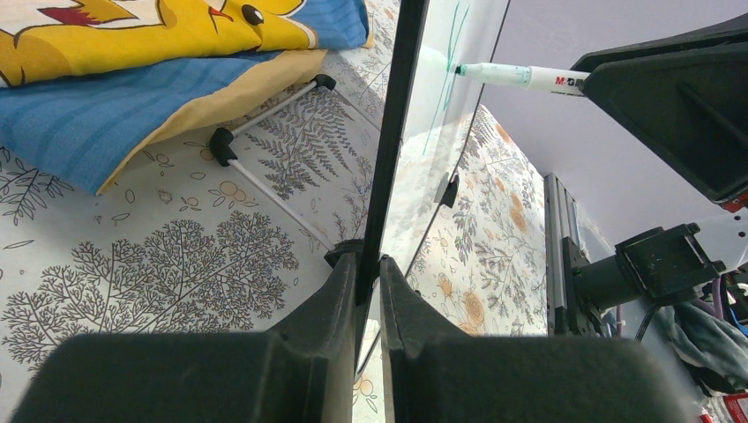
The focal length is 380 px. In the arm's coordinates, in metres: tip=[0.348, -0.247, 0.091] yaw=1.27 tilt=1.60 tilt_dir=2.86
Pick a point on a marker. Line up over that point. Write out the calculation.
Marker: at (546, 79)
Where the gripper would land: (370, 263)
Gap right in the picture ≈ 0.030 m
Gap up in the picture ≈ 0.063 m
Picture right, in the arm's axes = (cos(yaw), sin(yaw)) = (cos(1.27), sin(1.27)) = (0.296, 0.955)
Picture up, in the arm's axes = (-sin(yaw), cos(yaw)) = (-0.955, 0.296)
Move = gap right * picture right + gap up * picture up = 0.030 * (0.296, 0.955) + 0.063 * (-0.955, 0.296) = (-0.051, 0.047) m
Goal = tip + move = (0.348, -0.247) + (-0.051, 0.047) = (0.297, -0.200) m
Distance to move = sqrt((-0.051)^2 + 0.047^2) = 0.069 m
Lined up before moving (within 0.02 m)? 0.069 >= 0.02, so no
